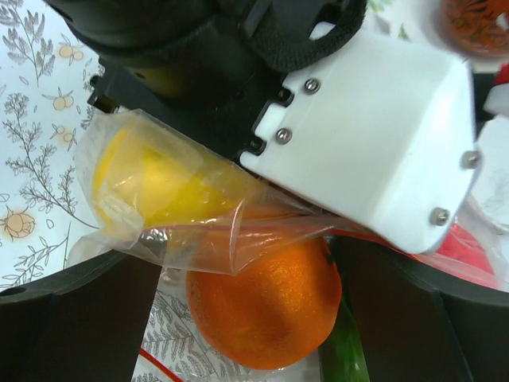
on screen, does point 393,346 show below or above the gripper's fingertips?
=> below
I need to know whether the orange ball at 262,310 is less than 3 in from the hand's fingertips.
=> yes
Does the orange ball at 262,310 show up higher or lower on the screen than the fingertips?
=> lower
